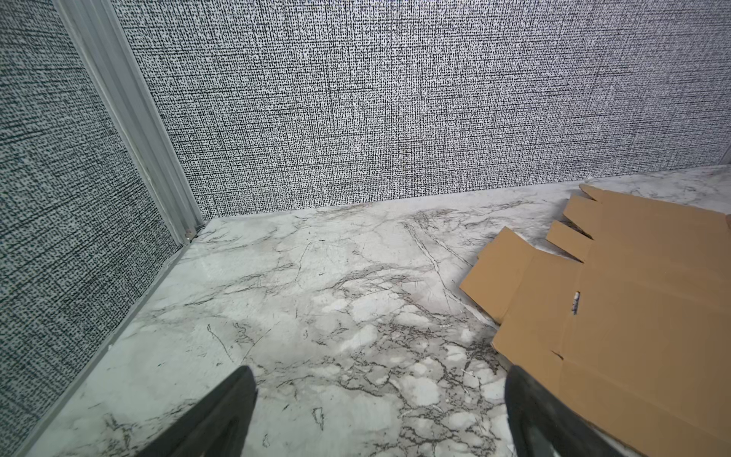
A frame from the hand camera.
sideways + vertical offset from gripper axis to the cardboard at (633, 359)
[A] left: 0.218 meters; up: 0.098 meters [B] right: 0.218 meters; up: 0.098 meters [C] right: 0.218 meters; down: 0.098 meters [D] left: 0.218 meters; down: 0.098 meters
C

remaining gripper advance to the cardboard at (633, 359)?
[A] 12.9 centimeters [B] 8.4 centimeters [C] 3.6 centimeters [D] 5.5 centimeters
B

